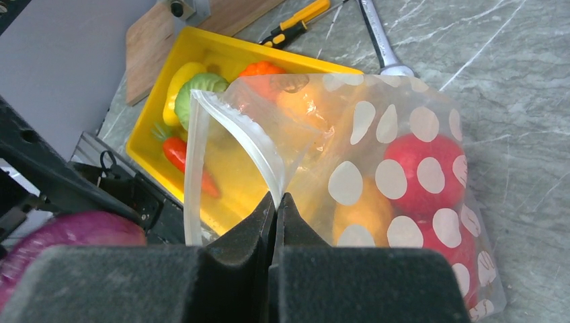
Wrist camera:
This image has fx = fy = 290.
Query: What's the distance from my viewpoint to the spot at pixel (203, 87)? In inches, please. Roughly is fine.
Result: approx. 16 in
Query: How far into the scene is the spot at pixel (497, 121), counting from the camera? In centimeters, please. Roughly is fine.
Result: approx. 30 cm
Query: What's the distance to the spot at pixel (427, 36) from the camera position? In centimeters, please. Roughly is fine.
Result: approx. 35 cm
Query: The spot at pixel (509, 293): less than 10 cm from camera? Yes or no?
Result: no
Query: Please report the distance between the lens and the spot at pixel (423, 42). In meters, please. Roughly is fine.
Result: approx. 0.35 m
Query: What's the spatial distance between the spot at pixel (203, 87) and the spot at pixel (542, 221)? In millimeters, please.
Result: approx. 411 mm
